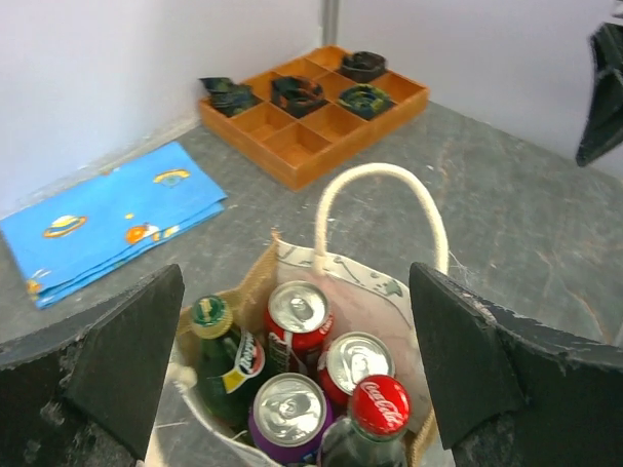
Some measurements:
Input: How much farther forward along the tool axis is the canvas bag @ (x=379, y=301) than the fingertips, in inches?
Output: 4 in
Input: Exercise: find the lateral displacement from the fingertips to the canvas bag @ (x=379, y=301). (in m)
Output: Right by 0.07 m
